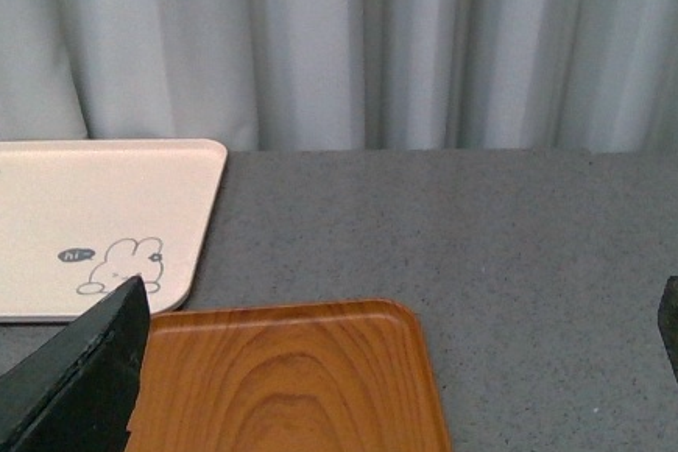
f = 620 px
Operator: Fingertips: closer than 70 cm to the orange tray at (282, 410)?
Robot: Yes
